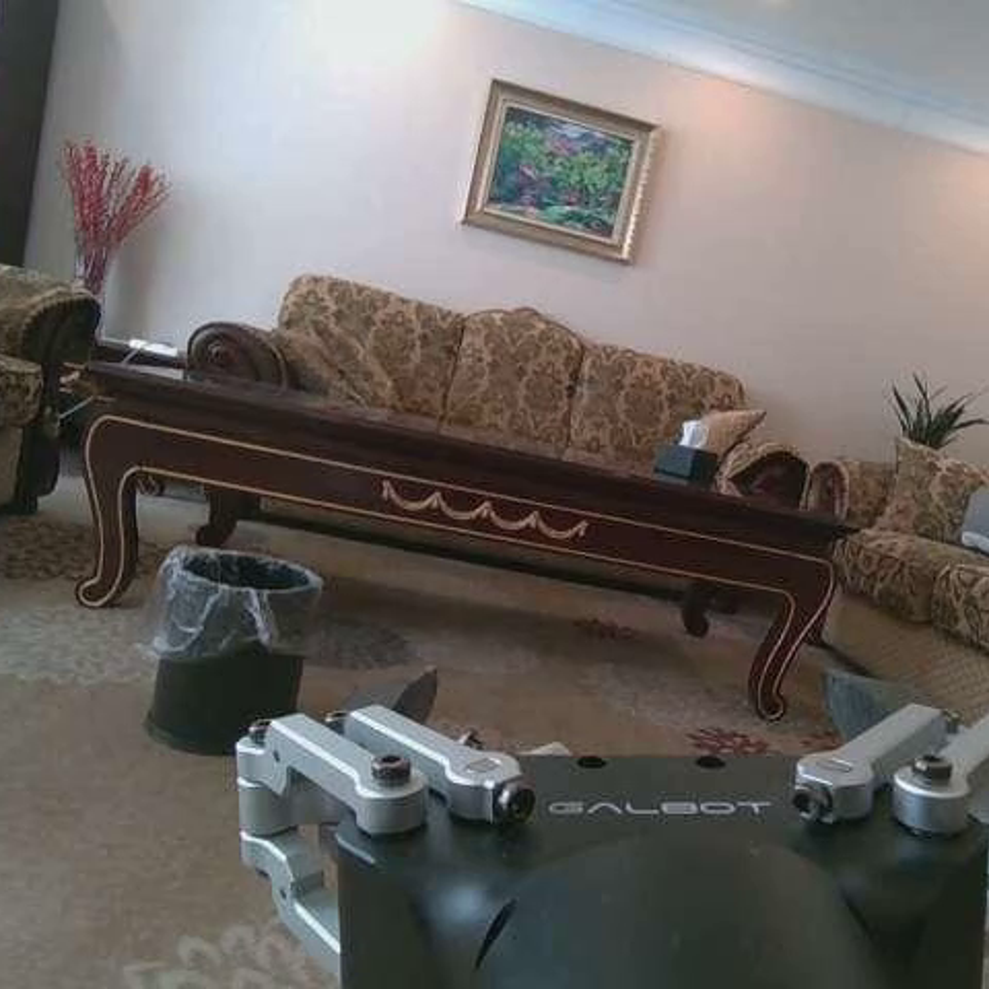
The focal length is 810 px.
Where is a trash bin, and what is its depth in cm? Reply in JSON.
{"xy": [233, 612], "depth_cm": 116.4}
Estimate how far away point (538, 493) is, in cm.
176.7
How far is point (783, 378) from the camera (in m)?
3.897
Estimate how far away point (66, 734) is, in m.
1.158
